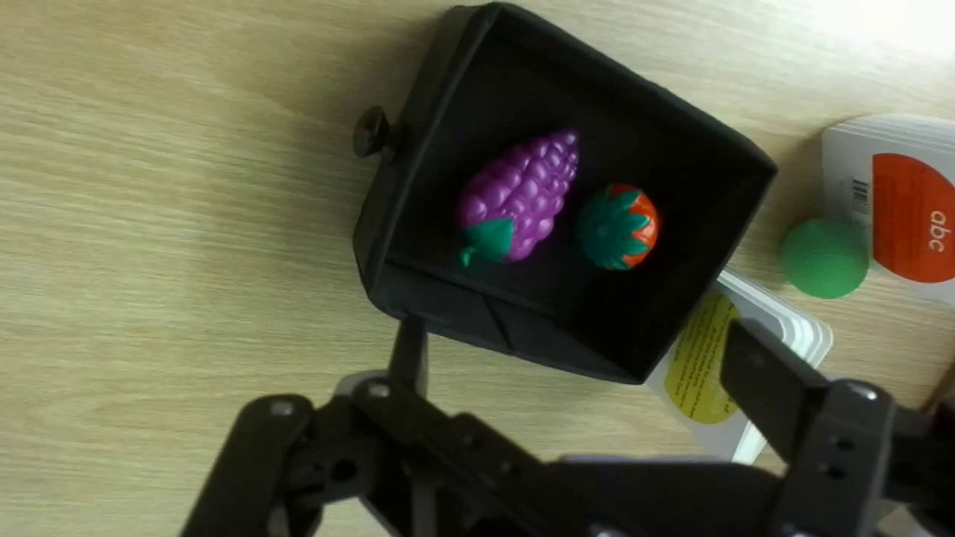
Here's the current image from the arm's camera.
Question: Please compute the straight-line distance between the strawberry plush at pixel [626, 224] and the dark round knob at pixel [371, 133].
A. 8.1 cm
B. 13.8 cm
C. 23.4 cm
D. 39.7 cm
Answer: B.

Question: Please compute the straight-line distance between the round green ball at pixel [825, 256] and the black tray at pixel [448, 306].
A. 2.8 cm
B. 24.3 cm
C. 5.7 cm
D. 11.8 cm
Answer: B.

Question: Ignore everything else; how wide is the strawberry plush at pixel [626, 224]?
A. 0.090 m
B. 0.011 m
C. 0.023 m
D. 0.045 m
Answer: D.

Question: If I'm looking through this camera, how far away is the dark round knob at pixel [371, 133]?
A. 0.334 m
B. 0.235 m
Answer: B.

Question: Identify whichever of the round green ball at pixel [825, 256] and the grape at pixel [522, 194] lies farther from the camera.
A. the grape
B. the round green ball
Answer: B.

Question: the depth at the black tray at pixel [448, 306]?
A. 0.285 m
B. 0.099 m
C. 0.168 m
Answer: A.

